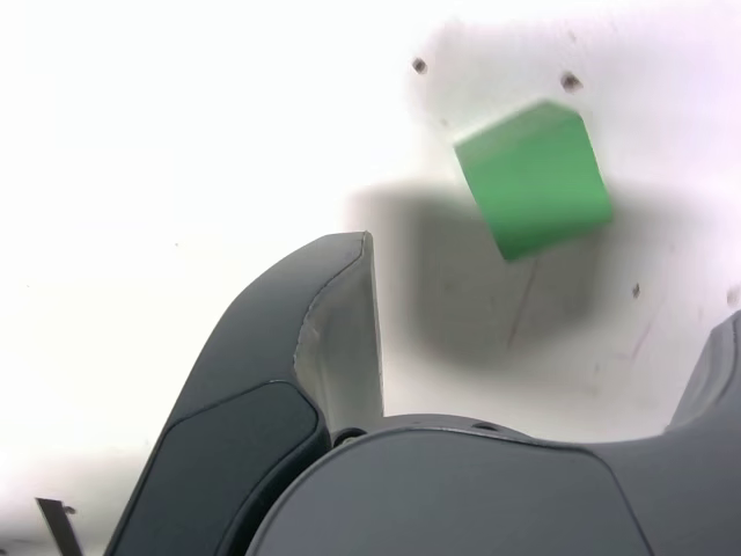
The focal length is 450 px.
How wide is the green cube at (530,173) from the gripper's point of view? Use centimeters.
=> 4.0 cm
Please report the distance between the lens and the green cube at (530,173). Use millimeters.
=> 152 mm
